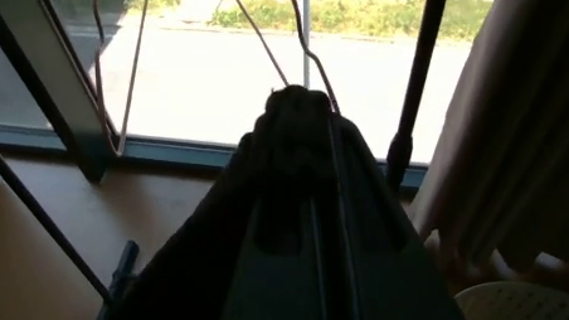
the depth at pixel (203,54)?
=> 1.27 m
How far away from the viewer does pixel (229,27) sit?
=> 1.17 m
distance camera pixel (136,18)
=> 1.21 m
